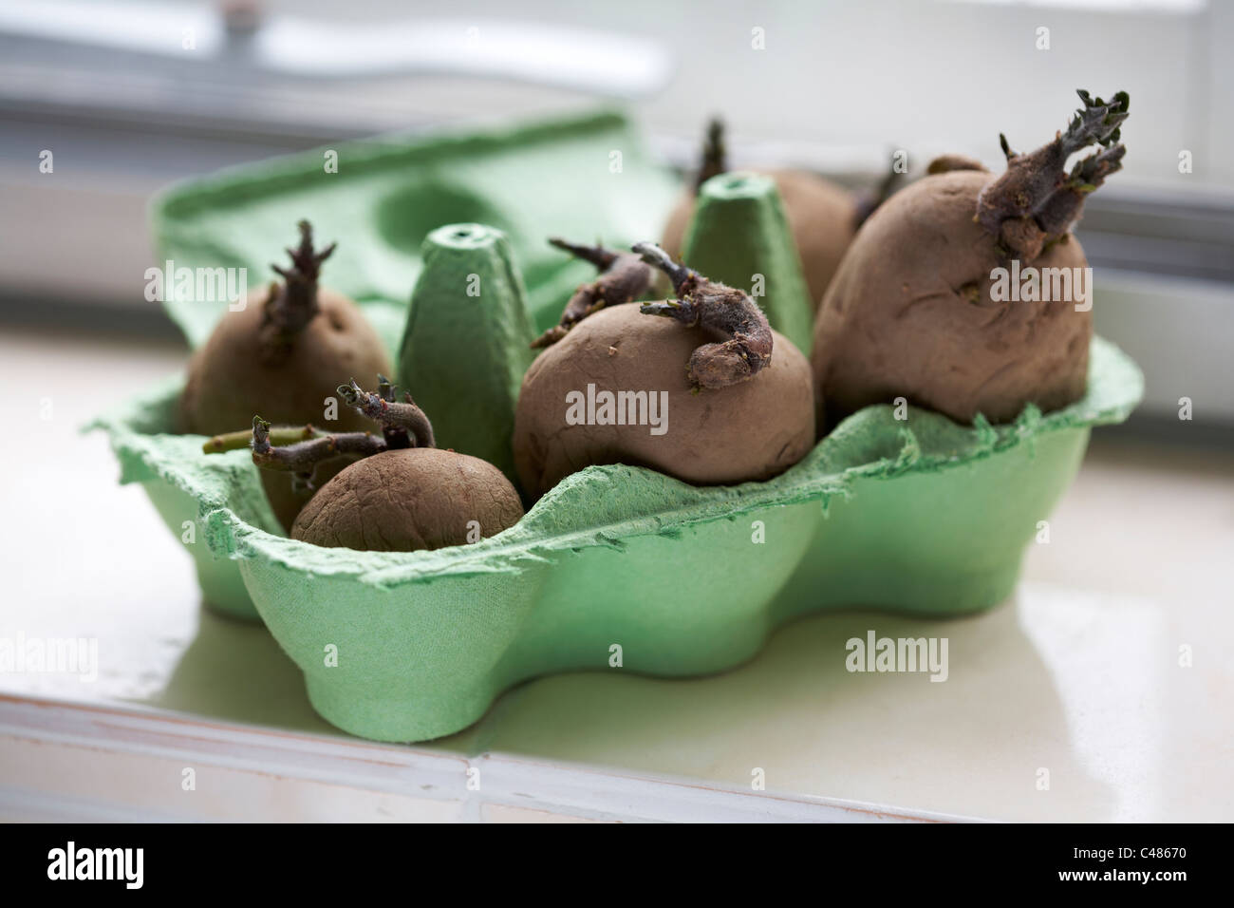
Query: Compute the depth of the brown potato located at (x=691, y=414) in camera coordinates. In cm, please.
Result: 34.3 cm
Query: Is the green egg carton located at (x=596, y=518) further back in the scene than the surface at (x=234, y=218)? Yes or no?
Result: no
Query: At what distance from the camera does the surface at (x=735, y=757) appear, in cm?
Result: 35.8 cm
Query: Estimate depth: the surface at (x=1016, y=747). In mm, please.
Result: 362 mm
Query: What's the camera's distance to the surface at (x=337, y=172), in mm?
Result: 448 mm
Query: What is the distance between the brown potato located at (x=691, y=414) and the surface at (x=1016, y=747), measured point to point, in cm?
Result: 8.3 cm
